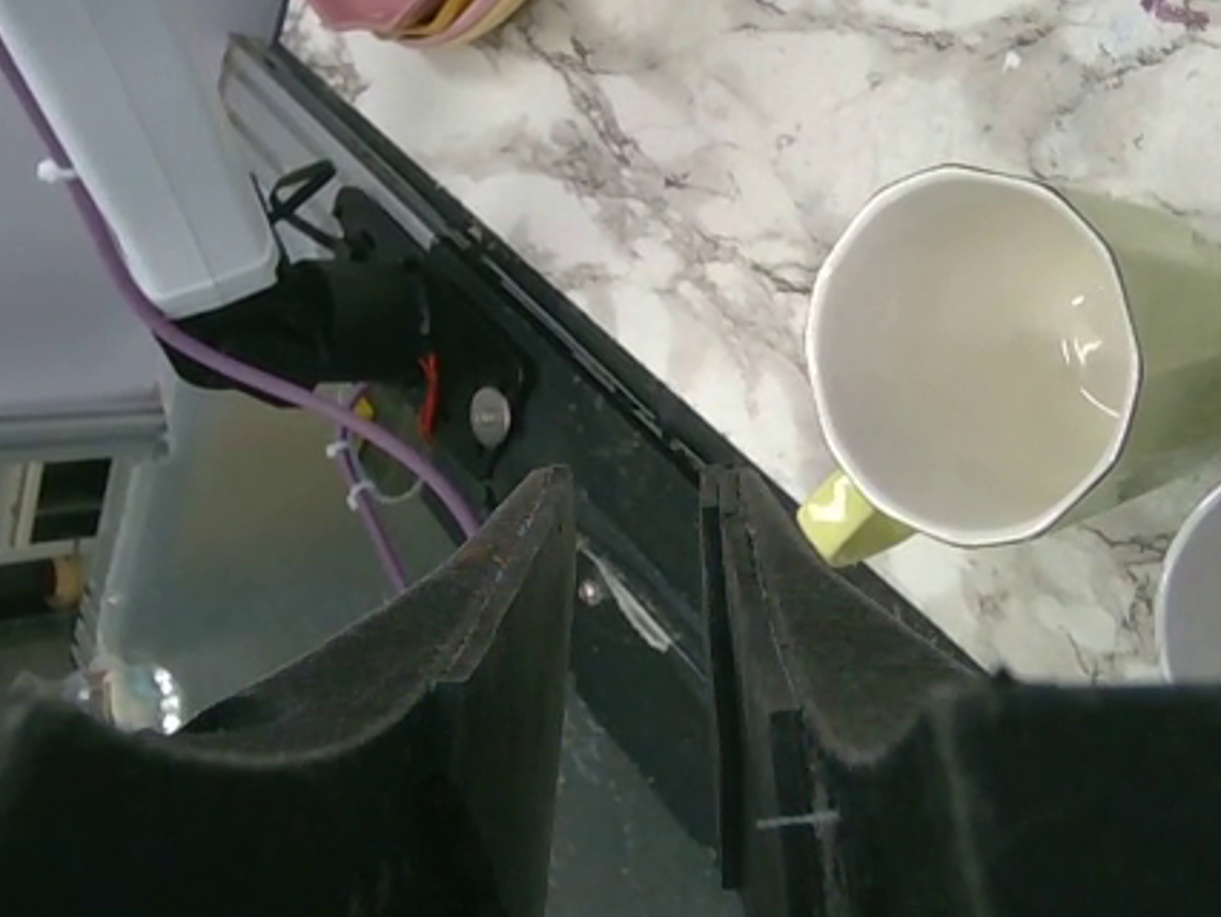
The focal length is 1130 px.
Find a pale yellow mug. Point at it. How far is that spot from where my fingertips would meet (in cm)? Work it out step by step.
Where the fingertips would meet: pixel (643, 491), depth ≈ 14.9 cm
Pale yellow mug: pixel (1033, 351), depth ≈ 34.2 cm
Ahead = object depth − fingertip depth = 34.2 − 14.9 = 19.3 cm
Right of the fingertips ≈ 11.1 cm
Down from the fingertips ≈ -1.7 cm
Distance = √(ahead² + right² + down²) = √(19.3² + 11.1² + (-1.7)²) = 22.3 cm
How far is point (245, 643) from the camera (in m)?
0.755
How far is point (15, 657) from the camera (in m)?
2.597
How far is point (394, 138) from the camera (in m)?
0.619
